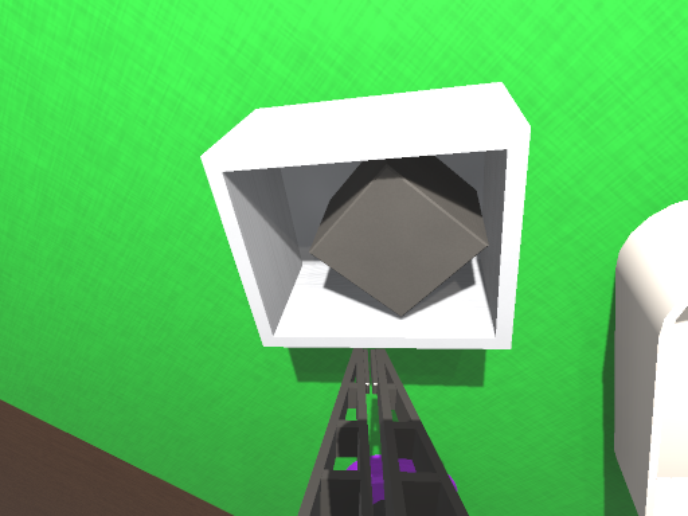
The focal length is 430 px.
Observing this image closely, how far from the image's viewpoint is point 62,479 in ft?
7.078

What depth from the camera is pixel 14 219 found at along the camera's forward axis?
251mm

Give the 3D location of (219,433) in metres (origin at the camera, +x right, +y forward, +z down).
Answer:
(-0.098, 0.342, 0.138)

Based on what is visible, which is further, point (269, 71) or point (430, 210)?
point (269, 71)

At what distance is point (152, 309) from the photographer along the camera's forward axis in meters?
0.275

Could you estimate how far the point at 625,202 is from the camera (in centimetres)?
19.0

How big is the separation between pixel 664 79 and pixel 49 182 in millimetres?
287

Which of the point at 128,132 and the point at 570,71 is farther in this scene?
the point at 128,132

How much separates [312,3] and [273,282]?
0.112 m

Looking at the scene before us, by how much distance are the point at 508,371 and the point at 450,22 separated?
7.51 inches

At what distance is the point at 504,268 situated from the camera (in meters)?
0.151

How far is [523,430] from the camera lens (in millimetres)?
284

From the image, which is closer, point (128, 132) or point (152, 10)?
point (152, 10)

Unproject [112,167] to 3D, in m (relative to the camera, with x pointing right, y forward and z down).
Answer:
(-0.118, 0.221, -0.046)

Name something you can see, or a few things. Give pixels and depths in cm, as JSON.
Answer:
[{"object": "bin", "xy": [300, 196], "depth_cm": 21.0}, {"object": "cube", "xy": [401, 229], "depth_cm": 15.7}]

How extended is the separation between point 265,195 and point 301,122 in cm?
3.7

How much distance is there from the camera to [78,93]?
0.661 ft

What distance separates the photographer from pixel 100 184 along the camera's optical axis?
0.748ft
